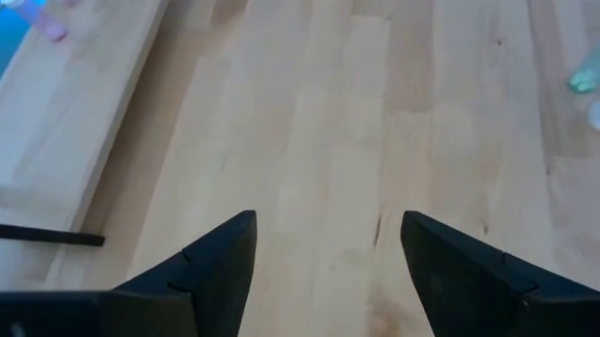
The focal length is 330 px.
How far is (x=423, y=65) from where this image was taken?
357 mm

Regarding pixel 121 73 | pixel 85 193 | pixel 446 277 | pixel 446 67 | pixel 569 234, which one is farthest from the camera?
pixel 121 73

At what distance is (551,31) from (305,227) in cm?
32.4

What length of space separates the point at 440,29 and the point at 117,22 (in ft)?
1.28

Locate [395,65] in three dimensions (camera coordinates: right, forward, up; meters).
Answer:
(0.104, 0.364, 0.113)

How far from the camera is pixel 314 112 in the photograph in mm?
361

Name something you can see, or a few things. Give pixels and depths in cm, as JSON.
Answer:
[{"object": "pink bottle", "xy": [29, 11], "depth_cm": 38.9}]

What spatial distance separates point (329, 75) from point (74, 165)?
287 mm

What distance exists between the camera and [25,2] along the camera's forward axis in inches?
15.00

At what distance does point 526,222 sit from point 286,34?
12.82 inches

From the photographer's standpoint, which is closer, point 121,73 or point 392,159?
point 392,159

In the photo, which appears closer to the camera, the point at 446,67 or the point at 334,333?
the point at 334,333

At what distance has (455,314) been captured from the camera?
0.248ft

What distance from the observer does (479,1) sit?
37.6 cm

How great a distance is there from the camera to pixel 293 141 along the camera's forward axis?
1.154 feet

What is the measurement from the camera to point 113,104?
0.36 meters

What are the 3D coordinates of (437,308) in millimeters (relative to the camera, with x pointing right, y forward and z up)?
(35, 83, -36)

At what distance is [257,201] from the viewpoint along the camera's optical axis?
33.3 cm
